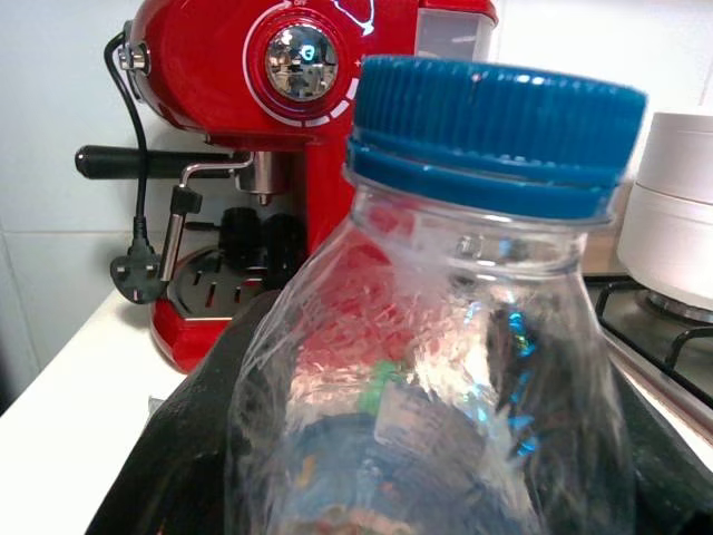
- How far back from the lens is the point at x=262, y=118?
A: 202.7 cm
B: 54.9 cm
C: 28.5 cm
D: 105.5 cm
- C
- Next, the distance between the point at x=676, y=342 and the point at x=90, y=492.
A: 148.8 cm
B: 45.0 cm
C: 81.8 cm
- B
- If I drew a straight line from the point at x=257, y=33 to the point at x=217, y=259, how long would it be?
A: 117.3 cm
B: 54.1 cm
C: 25.0 cm
- C
- What is the distance between the camera and the point at x=217, y=259?
A: 95.3 cm
B: 22.3 cm
C: 46.1 cm
D: 10.8 cm
- C
- Who's farther from the camera here, the point at x=676, y=405 or the point at x=687, y=328?
A: the point at x=687, y=328
B: the point at x=676, y=405
- A
- Is the distance from the camera to the point at x=90, y=492 greater than the distance to the point at x=676, y=342?
A: No
B: Yes
- A
- Looking at this photo, what's the depth of the point at x=257, y=33?
A: 73.6 cm
B: 44.1 cm
C: 26.5 cm
- C
